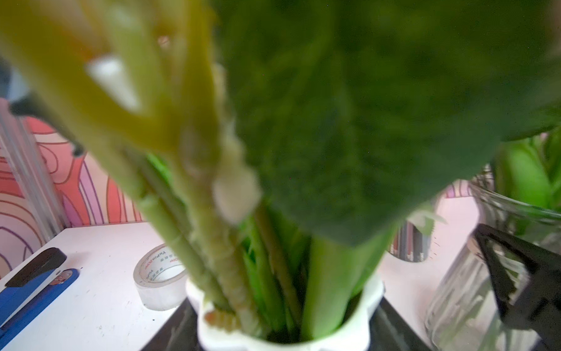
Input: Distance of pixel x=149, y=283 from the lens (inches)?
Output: Roughly 12.3 inches.
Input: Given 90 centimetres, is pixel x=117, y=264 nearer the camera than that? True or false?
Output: True
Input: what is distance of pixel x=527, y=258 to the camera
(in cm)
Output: It's 18.1 centimetres away.
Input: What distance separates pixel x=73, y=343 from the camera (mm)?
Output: Its depth is about 283 millimetres.
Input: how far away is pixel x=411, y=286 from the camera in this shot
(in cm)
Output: Roughly 34.7 centimetres.
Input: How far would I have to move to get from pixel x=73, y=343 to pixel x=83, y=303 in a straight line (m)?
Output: Somewhere around 0.066 metres.
